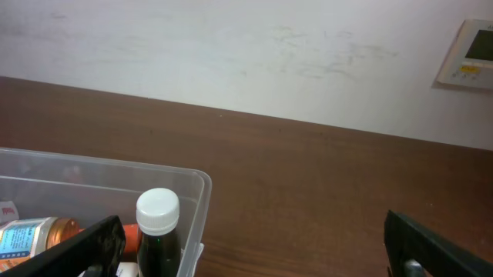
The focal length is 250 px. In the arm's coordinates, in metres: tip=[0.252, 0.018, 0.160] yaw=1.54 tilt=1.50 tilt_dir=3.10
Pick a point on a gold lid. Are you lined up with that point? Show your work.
Gold lid: at (64, 229)
Where the gripper would land if lowered straight down: below the image
Gap right in the image ≈ -0.144 m
Gap up in the image ≈ 0.082 m
Image right, in the arm's axes = (cos(yaw), sin(yaw)) = (cos(1.54), sin(1.54)) = (0.031, 1.000)
Image up, in the arm's axes = (-sin(yaw), cos(yaw)) = (-1.000, 0.031)
Move = gap right · image right + gap up · image up = -0.144 · (0.031, 1.000) + 0.082 · (-1.000, 0.031) = (-0.086, -0.141) m
Target = tip + move = (0.252, 0.018) + (-0.086, -0.141) = (0.166, -0.123) m
Length of the move = √((-0.086)² + (-0.141)²) = 0.165 m
Lined up (within 0.02 m)? 0.165 ≥ 0.02, so no
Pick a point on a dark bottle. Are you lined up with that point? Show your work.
Dark bottle: at (158, 204)
Where the gripper would land if lowered straight down: below the image
Gap right in the image ≈ -0.056 m
Gap up in the image ≈ 0.067 m
Image right, in the arm's axes = (cos(yaw), sin(yaw)) = (cos(1.54), sin(1.54)) = (0.031, 1.000)
Image up, in the arm's axes = (-sin(yaw), cos(yaw)) = (-1.000, 0.031)
Move = gap right · image right + gap up · image up = -0.056 · (0.031, 1.000) + 0.067 · (-1.000, 0.031) = (-0.069, -0.054) m
Target = tip + move = (0.252, 0.018) + (-0.069, -0.054) = (0.183, -0.036) m
Length of the move = √((-0.069)² + (-0.054)²) = 0.088 m
Lined up (within 0.02 m)? 0.088 ≥ 0.02, so no
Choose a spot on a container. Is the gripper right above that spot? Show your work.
Container: at (57, 185)
Where the gripper would land if lowered straight down: below the image
Gap right in the image ≈ -0.184 m
Gap up in the image ≈ 0.134 m
Image right, in the arm's axes = (cos(yaw), sin(yaw)) = (cos(1.54), sin(1.54)) = (0.031, 1.000)
Image up, in the arm's axes = (-sin(yaw), cos(yaw)) = (-1.000, 0.031)
Move = gap right · image right + gap up · image up = -0.184 · (0.031, 1.000) + 0.134 · (-1.000, 0.031) = (-0.140, -0.180) m
Target = tip + move = (0.252, 0.018) + (-0.140, -0.180) = (0.112, -0.162) m
Length of the move = √((-0.140)² + (-0.180)²) = 0.228 m
Lined up (within 0.02 m)? 0.228 ≥ 0.02, so no
